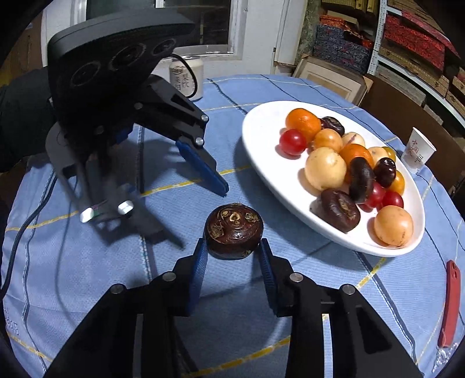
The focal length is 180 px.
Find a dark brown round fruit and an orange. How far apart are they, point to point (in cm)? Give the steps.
Dark brown round fruit: at (233, 231), depth ~ 11.6 cm
Orange: at (301, 120), depth ~ 19.0 cm
Offset in the image plane ~ 14.1 cm
Depth offset = 19.0 - 11.6 = 7.4 cm
Distance = sqrt(offset in the image plane**2 + depth offset**2) = sqrt(14.1**2 + 7.4**2) = 15.9 cm
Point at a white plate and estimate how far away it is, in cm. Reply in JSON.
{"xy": [262, 125], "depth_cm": 20.5}
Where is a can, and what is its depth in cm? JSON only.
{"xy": [181, 79], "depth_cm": 25.8}
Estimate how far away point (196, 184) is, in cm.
17.2
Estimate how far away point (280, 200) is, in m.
0.13
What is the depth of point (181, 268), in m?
0.09
